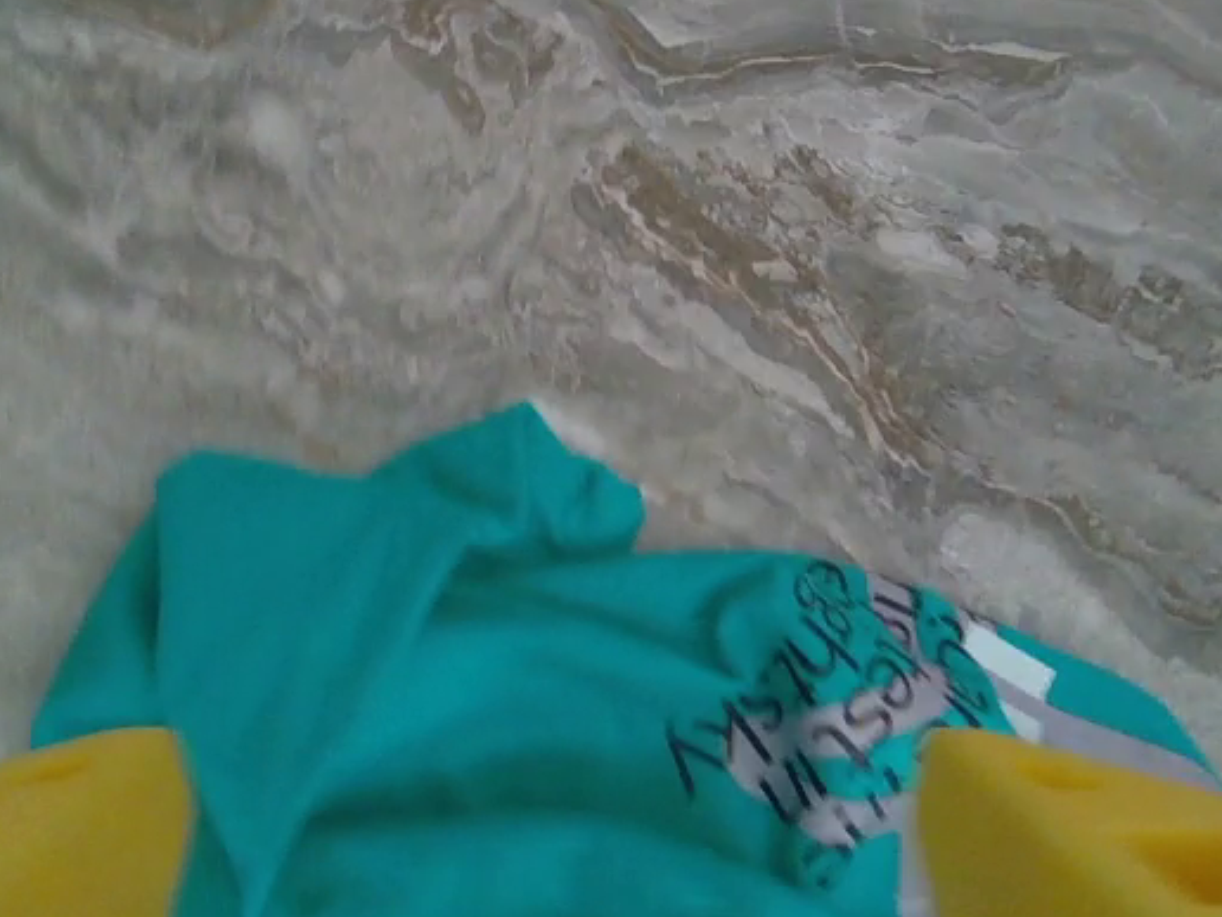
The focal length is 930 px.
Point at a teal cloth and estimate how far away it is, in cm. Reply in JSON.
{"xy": [510, 752], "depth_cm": 22.0}
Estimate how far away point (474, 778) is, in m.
0.214
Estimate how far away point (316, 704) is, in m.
0.193
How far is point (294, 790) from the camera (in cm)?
18.5
